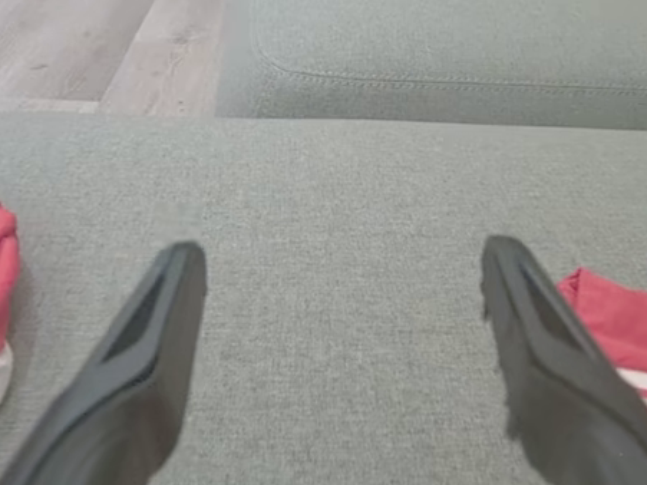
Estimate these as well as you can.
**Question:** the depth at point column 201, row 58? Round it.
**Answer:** 1.47 m.

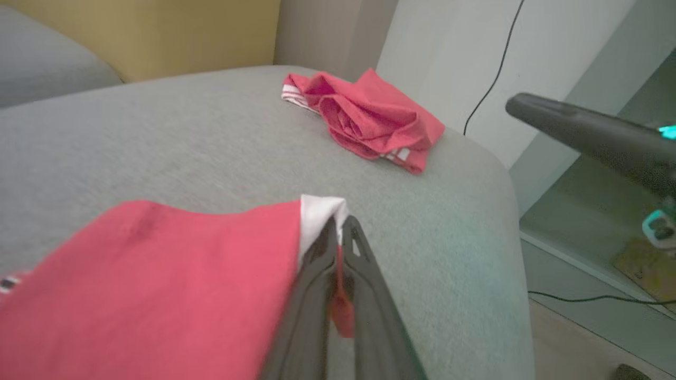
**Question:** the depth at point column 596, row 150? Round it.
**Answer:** 0.12 m.

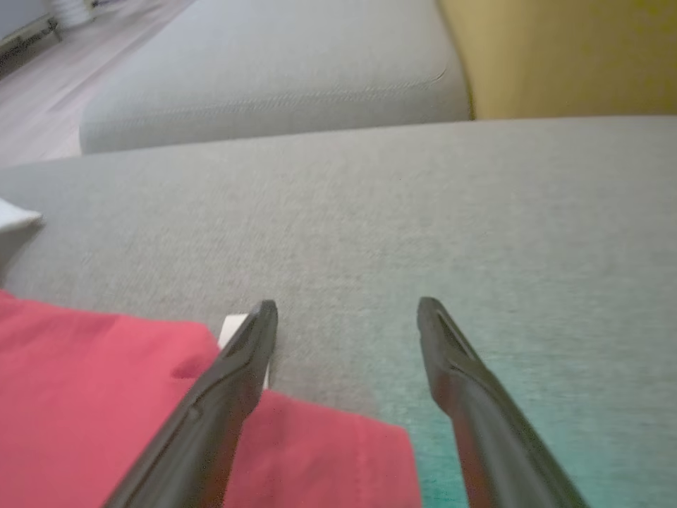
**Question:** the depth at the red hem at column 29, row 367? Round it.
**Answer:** 0.14 m.

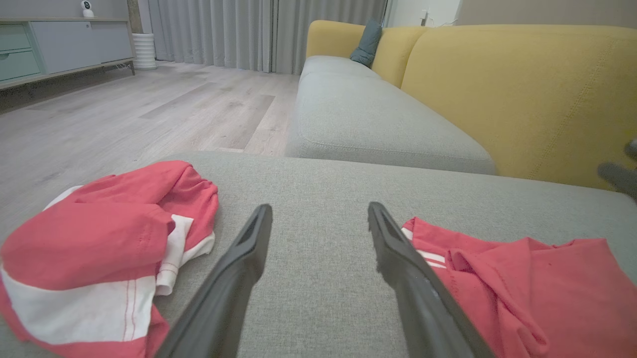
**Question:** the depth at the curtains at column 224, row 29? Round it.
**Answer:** 3.19 m.

